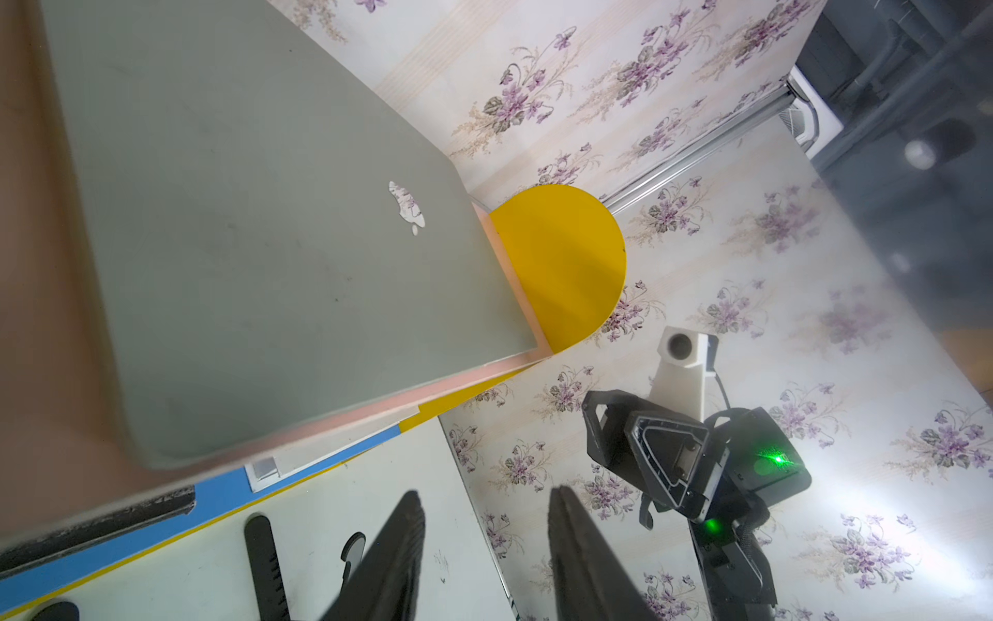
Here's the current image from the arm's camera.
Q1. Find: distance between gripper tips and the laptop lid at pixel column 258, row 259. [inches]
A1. approx 4.1 in

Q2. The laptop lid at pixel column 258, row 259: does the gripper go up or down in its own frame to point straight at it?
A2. up

